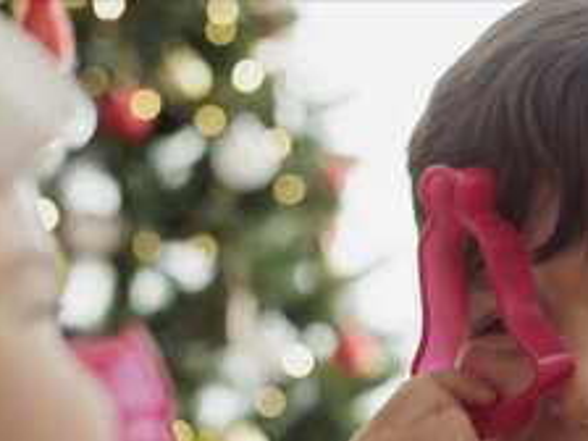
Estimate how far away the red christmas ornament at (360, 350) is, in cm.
271.5
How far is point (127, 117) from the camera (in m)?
2.529
